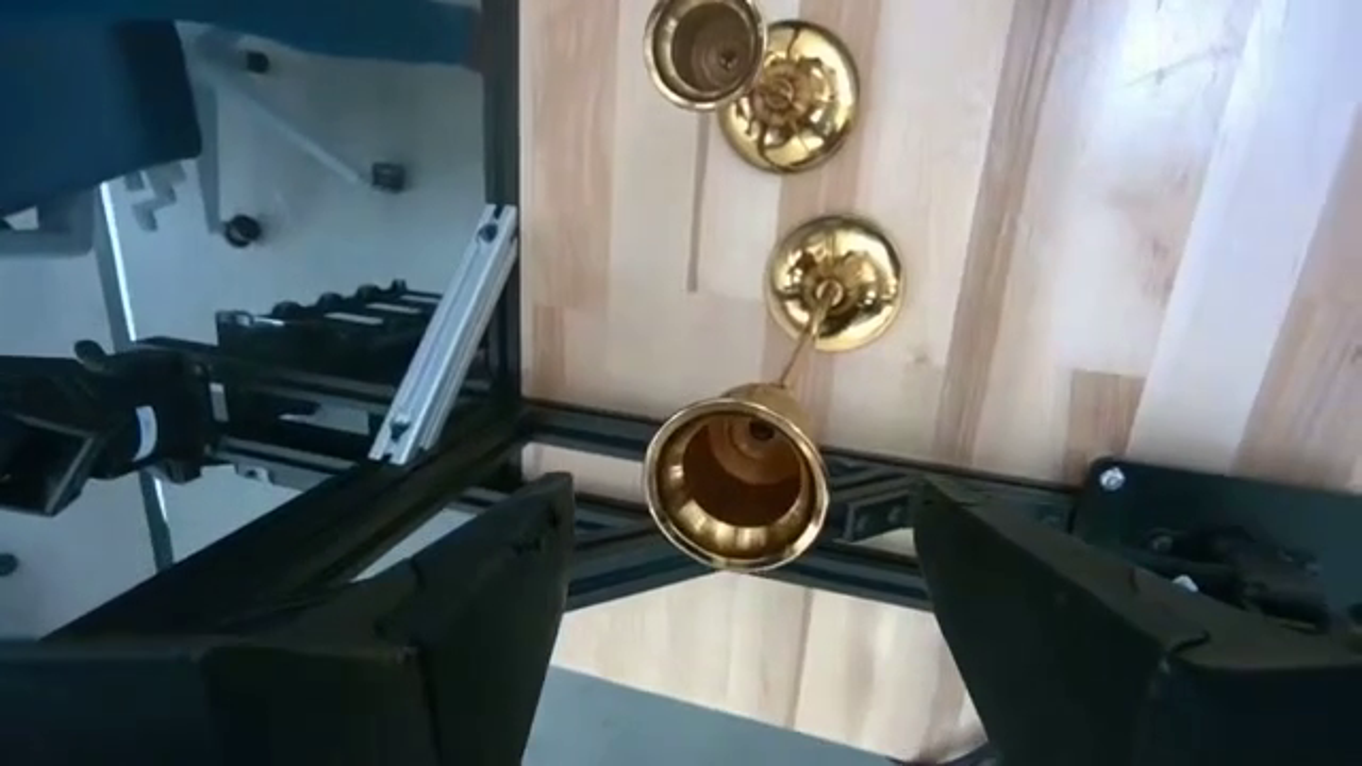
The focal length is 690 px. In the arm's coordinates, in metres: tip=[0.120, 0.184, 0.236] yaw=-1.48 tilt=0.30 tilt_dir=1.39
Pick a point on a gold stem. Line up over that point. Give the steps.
Gold stem: at (824, 294)
Spot straight below the gripper: (769, 459)
Offset right in the image ≈ -0.011 m, after correcting for the viewing angle (in raw pixels, the point is right of the landing spot)
Offset up in the image ≈ -0.001 m
Image right, in the arm's axes = (cos(yaw), sin(yaw)) = (cos(-1.48), sin(-1.48)) = (0.091, -0.996)
Image up, in the arm's axes = (-sin(yaw), cos(yaw)) = (0.996, 0.091)
Move = offset right × image right + offset up × image up = -0.011 × (0.091, -0.996) + (-0.001) × (0.996, 0.091) = (-0.002, 0.011) m
Target = tip + move = (0.120, 0.184) + (-0.002, 0.011) = (0.118, 0.195) m
Length of the move = √((-0.002)² + 0.011²) = 0.011 m
Lined up before the move (within 0.02 m)? 0.011 < 0.02, so yes
